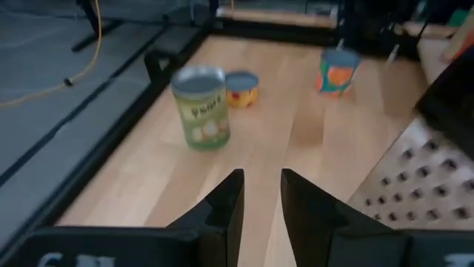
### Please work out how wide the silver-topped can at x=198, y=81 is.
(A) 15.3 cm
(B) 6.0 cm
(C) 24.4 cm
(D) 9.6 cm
(B)

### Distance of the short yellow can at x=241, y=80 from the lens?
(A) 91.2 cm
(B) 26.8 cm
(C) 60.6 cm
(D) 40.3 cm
(D)

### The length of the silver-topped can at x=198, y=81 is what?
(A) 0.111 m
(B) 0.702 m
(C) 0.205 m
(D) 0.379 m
(A)

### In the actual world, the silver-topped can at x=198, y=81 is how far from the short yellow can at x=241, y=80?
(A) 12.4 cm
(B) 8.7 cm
(A)

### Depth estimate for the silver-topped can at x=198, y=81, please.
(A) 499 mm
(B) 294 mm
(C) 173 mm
(B)

